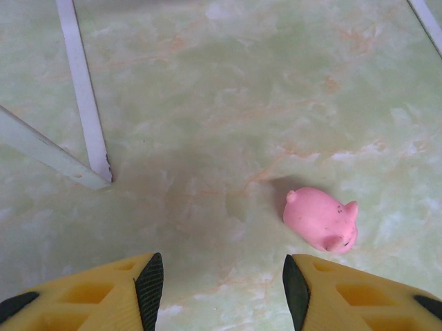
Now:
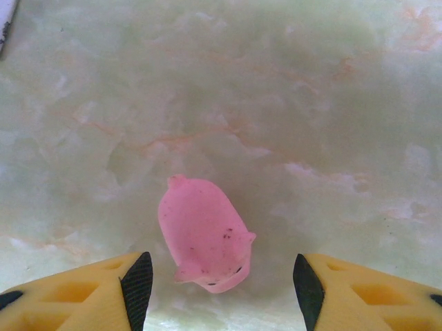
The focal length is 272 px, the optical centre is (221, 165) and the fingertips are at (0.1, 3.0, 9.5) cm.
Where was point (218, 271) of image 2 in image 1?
[348, 232]
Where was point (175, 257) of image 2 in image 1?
[317, 240]
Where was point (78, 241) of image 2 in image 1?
[238, 273]
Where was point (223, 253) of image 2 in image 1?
[344, 221]
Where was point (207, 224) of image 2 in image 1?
[325, 210]
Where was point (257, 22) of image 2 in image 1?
[264, 78]
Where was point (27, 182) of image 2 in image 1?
[181, 252]
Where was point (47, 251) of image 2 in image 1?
[222, 290]
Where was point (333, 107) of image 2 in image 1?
[338, 109]
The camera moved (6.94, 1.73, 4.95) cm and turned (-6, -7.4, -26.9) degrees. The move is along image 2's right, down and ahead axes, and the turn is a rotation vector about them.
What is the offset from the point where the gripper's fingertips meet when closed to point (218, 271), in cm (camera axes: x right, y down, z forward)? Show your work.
Match in image 1: (348, 232)
Lens distortion: small
Corrected for the turn = (348, 232) rotated by (6, 7.4, 26.9) degrees = (347, 266)
Shift in x = 347 − 218 = 129 px
Pixels from centre = 347 − 221 = 126 px
Depth = (focal length × move right − pixels from centre × move ahead) ÷ shift = (272 × 6.94 − 126 × 4.95) ÷ 129 = (1887.68 − 623.7) ÷ 129 = 1263.98 ÷ 129 = 9.8 cm
Right of the camera = (x − centre x) × depth ÷ focal length = (218 − 221) × 9.8 ÷ 272 = -0.1 cm
Down from the camera = (y − centre y) × depth ÷ focal length = (271 − 165) × 9.8 ÷ 272 = 3.8 cm
Offset = (right, down, depth) − fingertips = (-0.1, 3.8, 9.8) − (0.1, 3.0, 9.5) = (-0.2, 0.8, 0.3) cm
Would the fingertips close on that exact spot? yes
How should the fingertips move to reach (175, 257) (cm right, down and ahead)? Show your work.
Match in image 1: (317, 240)
Lens distortion: small
Corrected for the turn = (317, 240) rotated by (6, 7.4, 26.9) degrees = (314, 257)
Shift in x = 314 − 175 = 139 px
Pixels from centre = 314 − 221 = 93 px
Depth = (focal length × move right − pixels from centre × move ahead) ÷ shift = (272 × 6.94 − 93 × 4.95) ÷ 139 = (1887.68 − 460.35) ÷ 139 = 1427.33 ÷ 139 = 10.3 cm
Right of the camera = (x − centre x) × depth ÷ focal length = (175 − 221) × 10.3 ÷ 272 = -1.7 cm
Down from the camera = (y − centre y) × depth ÷ focal length = (257 − 165) × 10.3 ÷ 272 = 3.5 cm
Offset = (right, down, depth) − fingertips = (-1.7, 3.5, 10.3) − (0.1, 3.0, 9.5) = (-1.8, 0.5, 0.8) cm
Would the fingertips close on that exact spot? yes
